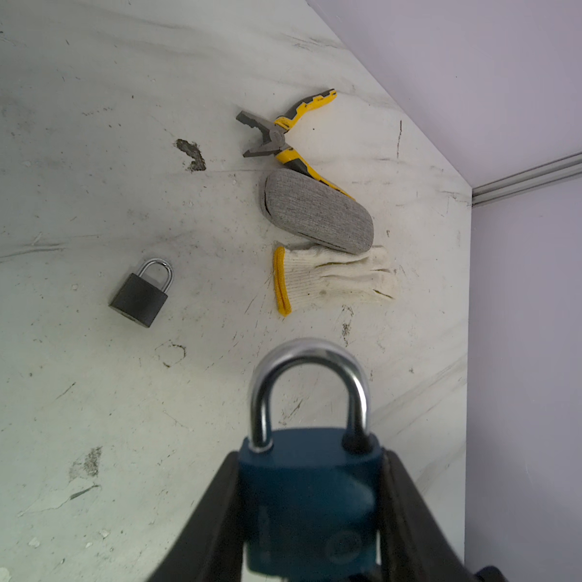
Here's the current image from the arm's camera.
Measured from the camera, the grey case seen at (307, 207) is 345 mm away.
End to end, the dark grey padlock seen at (138, 299) spans about 54 mm.
The grey case seen at (307, 207) is approximately 61 mm in width.
A string stretched from the grey case seen at (307, 207) to the shackle seen at (307, 350) would measure 279 mm.
Between the dark grey padlock seen at (138, 299) and the shackle seen at (307, 350), the one lying at greater depth is the dark grey padlock.
